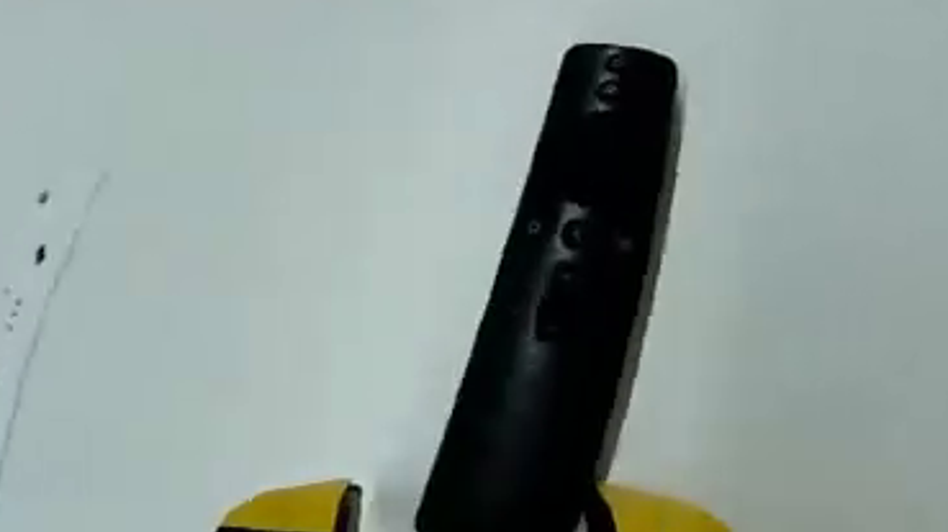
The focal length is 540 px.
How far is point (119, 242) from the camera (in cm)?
18.9
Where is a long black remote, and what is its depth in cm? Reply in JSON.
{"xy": [515, 469], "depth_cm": 11.8}
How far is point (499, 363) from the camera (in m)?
0.131
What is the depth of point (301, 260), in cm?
17.1
